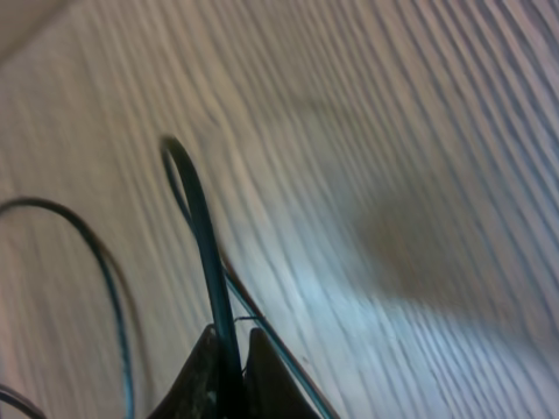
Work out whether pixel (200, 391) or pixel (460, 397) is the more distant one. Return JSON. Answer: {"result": "pixel (460, 397)"}
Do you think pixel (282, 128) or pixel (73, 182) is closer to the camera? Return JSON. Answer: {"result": "pixel (282, 128)"}
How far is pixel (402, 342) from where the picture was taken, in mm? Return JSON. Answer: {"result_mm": 174}
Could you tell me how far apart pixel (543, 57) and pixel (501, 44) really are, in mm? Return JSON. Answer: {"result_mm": 15}
